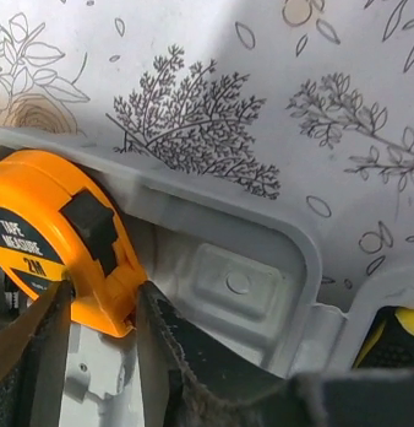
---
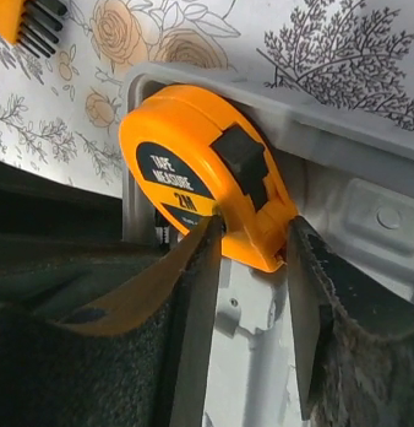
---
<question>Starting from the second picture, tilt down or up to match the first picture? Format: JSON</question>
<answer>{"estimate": "up"}</answer>
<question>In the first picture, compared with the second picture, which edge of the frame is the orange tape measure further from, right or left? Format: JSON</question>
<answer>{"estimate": "right"}</answer>
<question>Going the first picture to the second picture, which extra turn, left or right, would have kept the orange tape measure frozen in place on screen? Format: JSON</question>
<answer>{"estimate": "right"}</answer>
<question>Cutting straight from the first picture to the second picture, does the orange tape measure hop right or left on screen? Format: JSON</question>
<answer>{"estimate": "right"}</answer>
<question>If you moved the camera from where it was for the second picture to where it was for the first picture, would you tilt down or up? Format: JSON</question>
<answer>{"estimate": "up"}</answer>
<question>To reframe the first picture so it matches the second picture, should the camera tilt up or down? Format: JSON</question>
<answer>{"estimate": "down"}</answer>
